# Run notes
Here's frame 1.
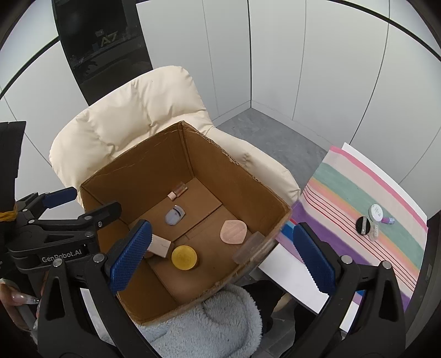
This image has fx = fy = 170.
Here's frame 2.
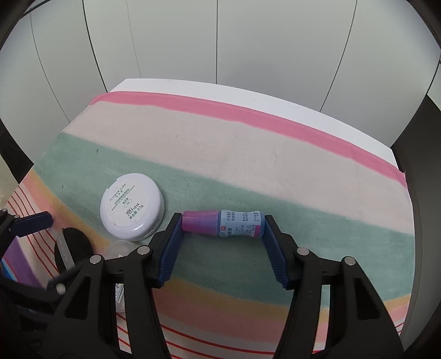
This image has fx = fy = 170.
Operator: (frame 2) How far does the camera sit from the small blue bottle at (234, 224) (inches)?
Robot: 4.1 inches
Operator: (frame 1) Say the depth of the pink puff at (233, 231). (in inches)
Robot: 16.1 inches
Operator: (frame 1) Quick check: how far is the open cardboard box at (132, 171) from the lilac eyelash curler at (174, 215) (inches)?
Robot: 6.7 inches
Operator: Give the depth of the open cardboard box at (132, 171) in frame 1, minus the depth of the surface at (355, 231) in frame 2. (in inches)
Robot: 9.4 inches
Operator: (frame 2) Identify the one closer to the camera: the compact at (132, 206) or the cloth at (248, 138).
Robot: the compact
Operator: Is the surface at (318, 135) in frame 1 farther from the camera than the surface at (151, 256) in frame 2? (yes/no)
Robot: yes
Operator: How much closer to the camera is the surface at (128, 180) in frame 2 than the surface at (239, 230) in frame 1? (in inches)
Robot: 11.5 inches
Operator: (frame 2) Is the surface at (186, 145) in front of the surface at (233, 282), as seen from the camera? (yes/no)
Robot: no
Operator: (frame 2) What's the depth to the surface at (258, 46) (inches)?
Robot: 18.5 inches
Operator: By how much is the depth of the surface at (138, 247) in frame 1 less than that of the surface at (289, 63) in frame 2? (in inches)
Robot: 15.5 inches
